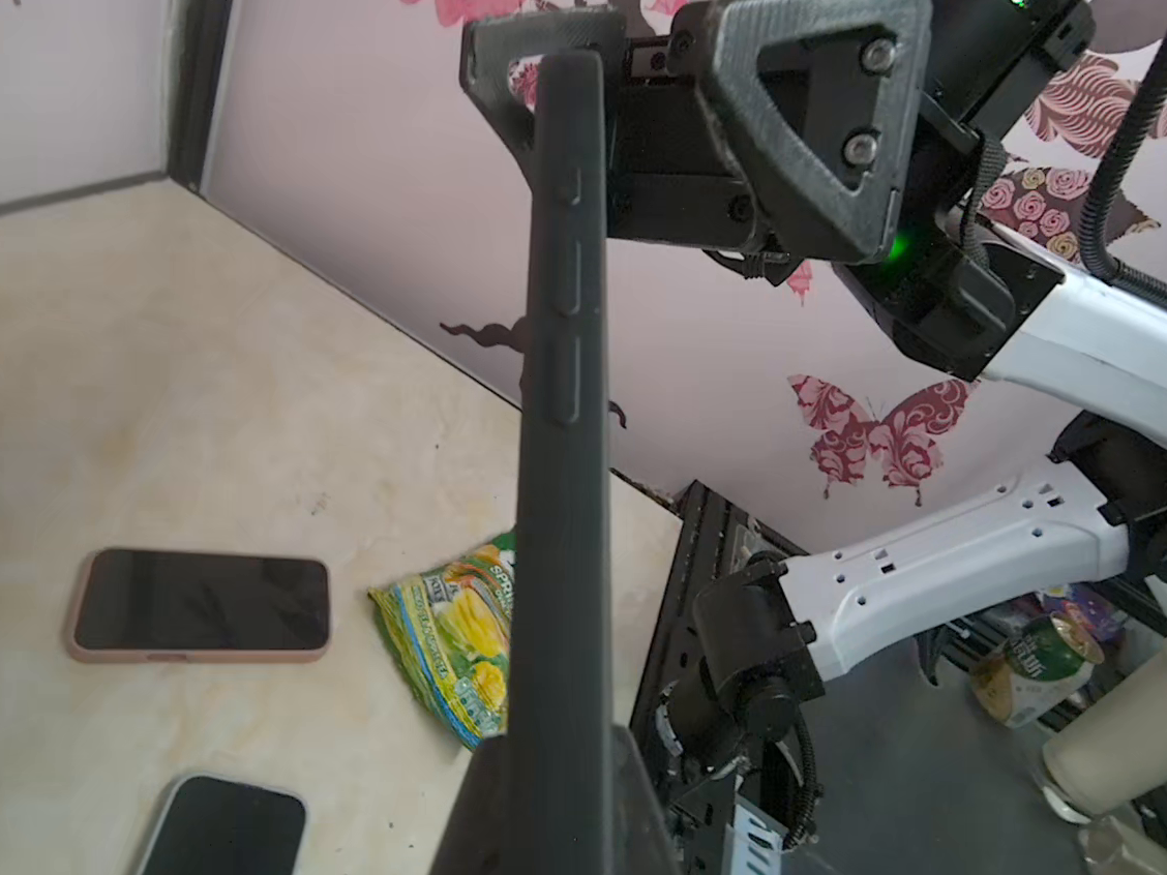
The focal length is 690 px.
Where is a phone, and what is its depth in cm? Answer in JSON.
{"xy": [165, 605], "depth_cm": 43.6}
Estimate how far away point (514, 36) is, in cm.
17.5
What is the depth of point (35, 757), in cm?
36.1
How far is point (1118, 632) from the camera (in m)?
1.004
